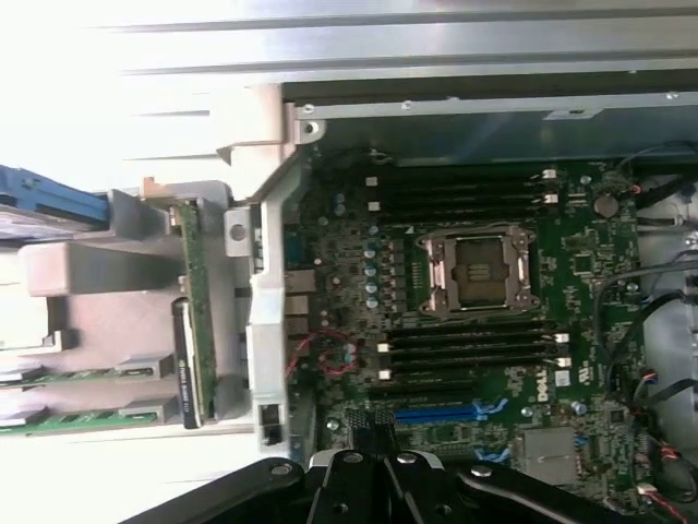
1. How far away from the viewer does pixel (341, 147) sit (millimeters)?
297 mm
2. Report the point-to-point distance between the motherboard seen at (360, 250) and pixel (37, 472). (in millimeters)
339 mm
3. Does the motherboard seen at (360, 250) lie beyond 790 mm of the camera? (Y/N)
N
4. How far does the camera sit from pixel (476, 298) (millimeters)?
361 mm
5. Say the depth of pixel (369, 242). (in millimeters)
363 mm
6. Could you estimate how far pixel (694, 253) is from the camera (millimeters)?
375 mm
7. Looking at this photo, what's the depth of pixel (37, 472) (millimeters)?
368 mm
8. Range to pixel (644, 207) (millimeters)?
381 mm
